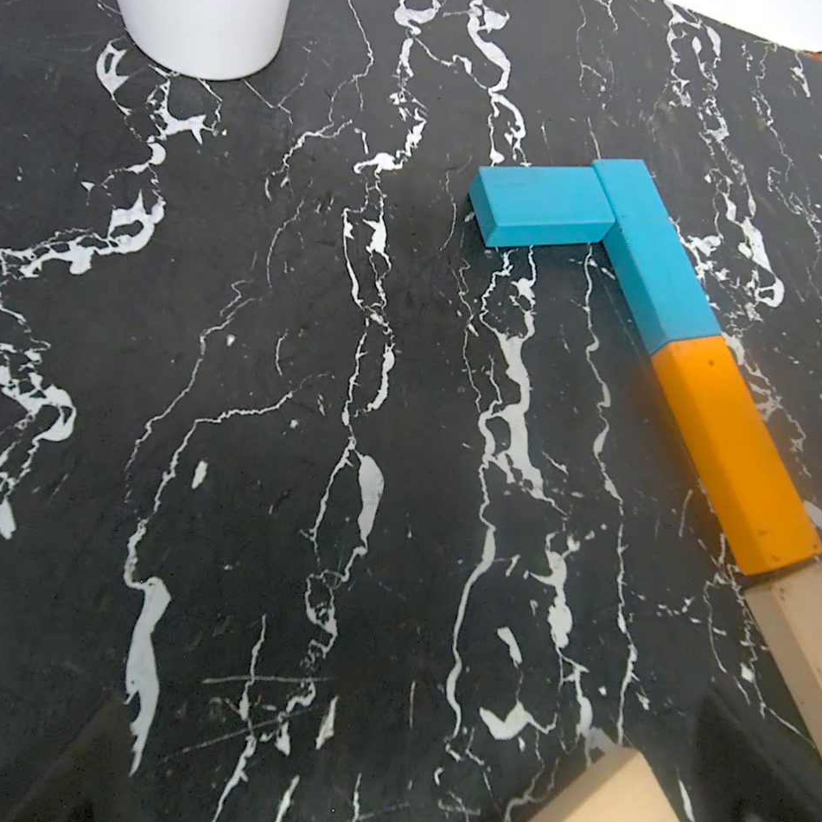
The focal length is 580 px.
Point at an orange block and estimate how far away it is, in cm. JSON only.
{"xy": [739, 467], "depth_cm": 21.7}
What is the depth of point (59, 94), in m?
0.227
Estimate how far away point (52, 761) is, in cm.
7.5
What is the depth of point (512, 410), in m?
0.221
